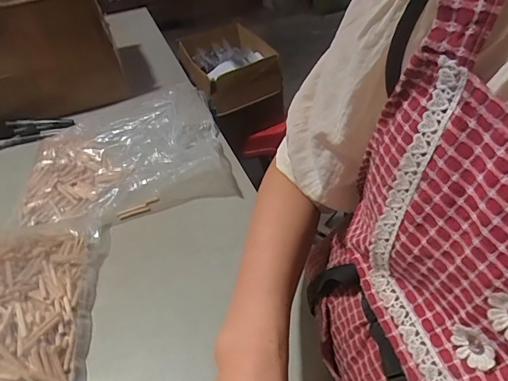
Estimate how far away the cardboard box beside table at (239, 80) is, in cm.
124.0
